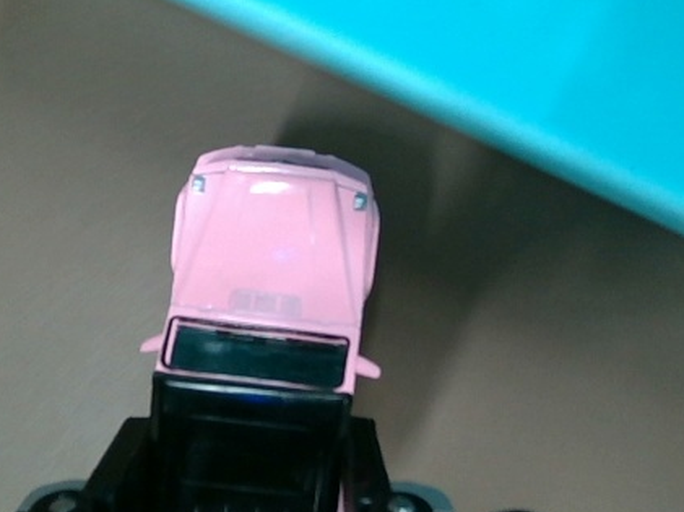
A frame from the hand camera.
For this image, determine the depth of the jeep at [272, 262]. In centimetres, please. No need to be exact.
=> Roughly 15 cm
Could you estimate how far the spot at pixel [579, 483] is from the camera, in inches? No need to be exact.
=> Roughly 8 in
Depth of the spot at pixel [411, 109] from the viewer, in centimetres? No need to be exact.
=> Roughly 20 cm
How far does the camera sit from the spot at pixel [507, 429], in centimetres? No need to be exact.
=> Roughly 21 cm
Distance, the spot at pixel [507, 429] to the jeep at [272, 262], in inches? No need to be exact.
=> Roughly 4 in
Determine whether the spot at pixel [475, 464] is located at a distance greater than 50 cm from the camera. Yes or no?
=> No
